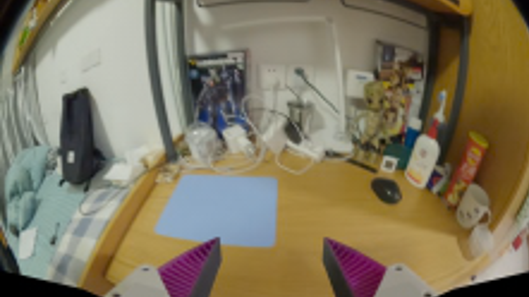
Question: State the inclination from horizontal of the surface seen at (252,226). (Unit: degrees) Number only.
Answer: 1

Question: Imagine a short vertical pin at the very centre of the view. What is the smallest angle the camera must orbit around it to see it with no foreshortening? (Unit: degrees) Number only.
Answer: 31

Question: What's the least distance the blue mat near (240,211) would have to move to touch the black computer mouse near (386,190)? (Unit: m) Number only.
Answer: 0.241

